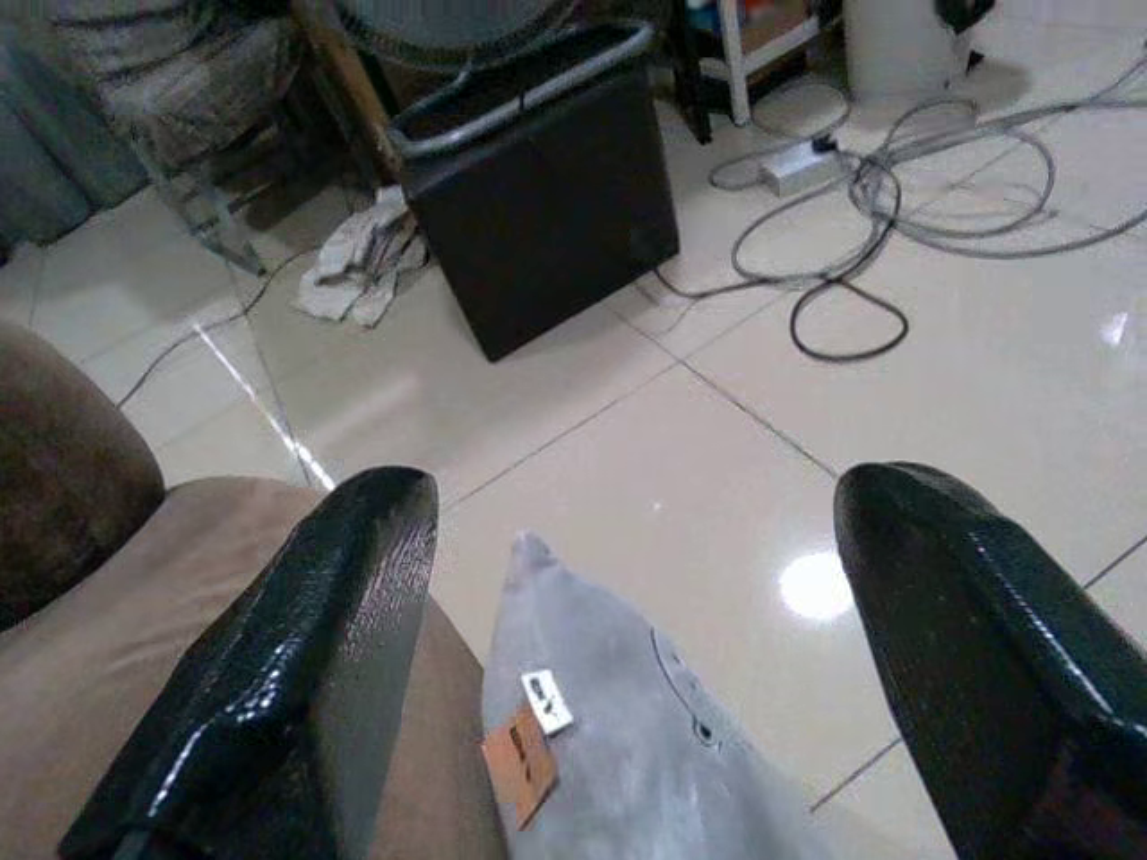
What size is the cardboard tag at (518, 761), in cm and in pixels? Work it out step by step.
Real size: about 3.9 cm
Endpoints: (503, 725), (538, 807)
Size in the image = sqrt((538 - 503)^2 + (807 - 725)^2) = 89 px
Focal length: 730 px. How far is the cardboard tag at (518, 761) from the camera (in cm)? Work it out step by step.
Depth = focal length * real size / size in the image = 730 * 3.9 / 89 = 32.0 cm
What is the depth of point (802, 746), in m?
0.63
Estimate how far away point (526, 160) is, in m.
0.96
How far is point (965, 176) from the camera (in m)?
1.09
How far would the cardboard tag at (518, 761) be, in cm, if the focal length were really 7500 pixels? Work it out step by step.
Depth = focal length * real size / size in the image = 7500 * 3.9 / 89 = 328.7 cm
